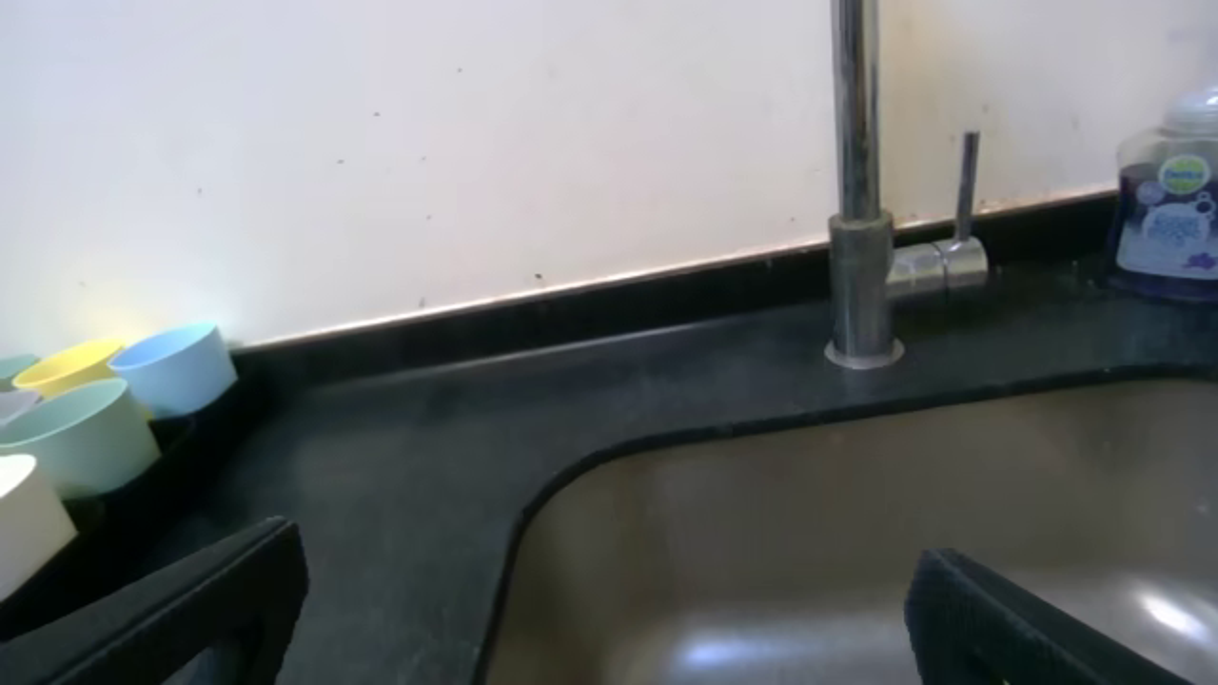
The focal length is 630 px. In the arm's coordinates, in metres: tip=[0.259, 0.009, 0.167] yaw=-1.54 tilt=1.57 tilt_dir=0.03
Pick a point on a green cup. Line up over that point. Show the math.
Green cup: at (86, 434)
Spot straight below the gripper: below the image
Gap right in the image ≈ -0.361 m
Gap up in the image ≈ 0.241 m
Image right, in the arm's axes = (cos(yaw), sin(yaw)) = (cos(-1.54), sin(-1.54)) = (0.031, -1.000)
Image up, in the arm's axes = (-sin(yaw), cos(yaw)) = (1.000, 0.031)
Move = gap right · image right + gap up · image up = -0.361 · (0.031, -1.000) + 0.241 · (1.000, 0.031) = (0.230, 0.368) m
Goal = tip + move = (0.259, 0.009) + (0.230, 0.368) = (0.489, 0.377) m
Distance to move = √(0.230² + 0.368²) = 0.434 m
Lined up before the move (within 0.02 m)? 0.434 ≥ 0.02, so no
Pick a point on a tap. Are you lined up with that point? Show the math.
Tap: at (882, 274)
Spot straight below the gripper: below the image
Gap right in the image ≈ 0.145 m
Gap up in the image ≈ 0.297 m
Image right, in the arm's axes = (cos(yaw), sin(yaw)) = (cos(-1.54), sin(-1.54)) = (0.031, -1.000)
Image up, in the arm's axes = (-sin(yaw), cos(yaw)) = (1.000, 0.031)
Move = gap right · image right + gap up · image up = 0.145 · (0.031, -1.000) + 0.297 · (1.000, 0.031) = (0.301, -0.136) m
Goal = tip + move = (0.259, 0.009) + (0.301, -0.136) = (0.560, -0.127) m
Distance to move = √(0.301² + (-0.136)²) = 0.330 m
Lined up (within 0.02 m)? 0.330 ≥ 0.02, so no
